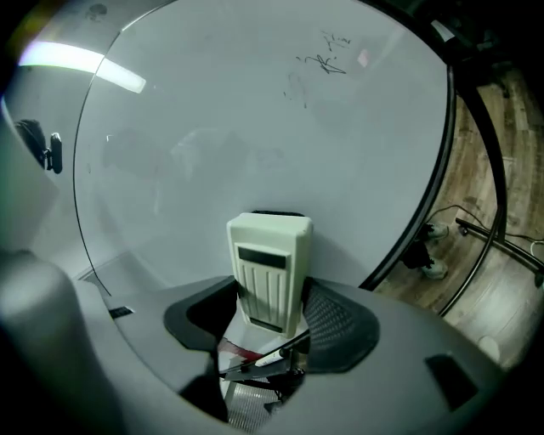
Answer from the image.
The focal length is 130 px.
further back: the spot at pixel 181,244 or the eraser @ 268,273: the spot at pixel 181,244
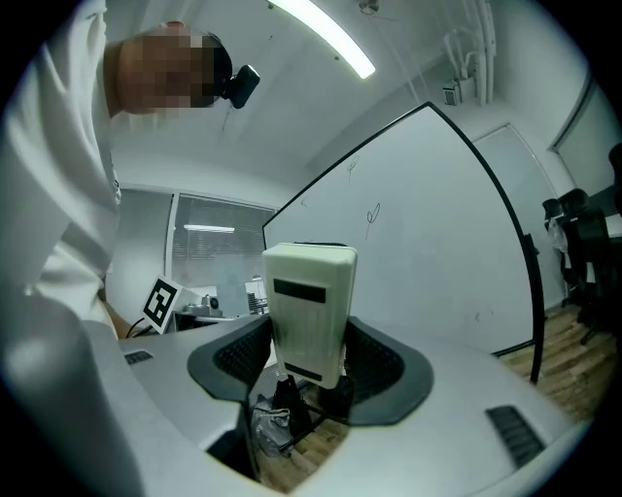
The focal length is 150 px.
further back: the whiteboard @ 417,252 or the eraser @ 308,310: the whiteboard
